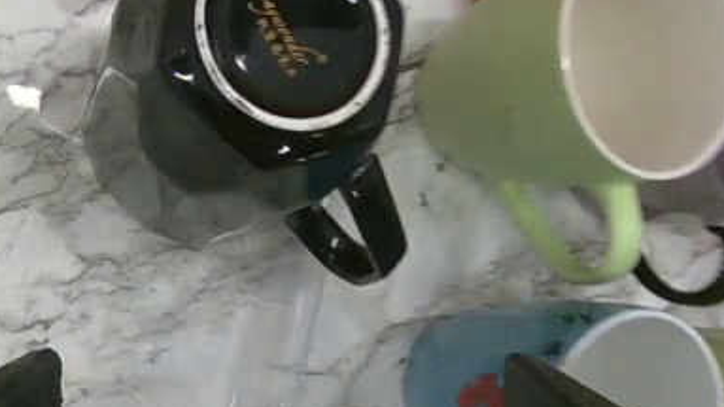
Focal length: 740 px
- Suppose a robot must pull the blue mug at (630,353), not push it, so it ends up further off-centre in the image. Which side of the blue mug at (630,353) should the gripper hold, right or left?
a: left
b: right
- b: right
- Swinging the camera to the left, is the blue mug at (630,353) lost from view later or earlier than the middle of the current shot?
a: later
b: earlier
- b: earlier
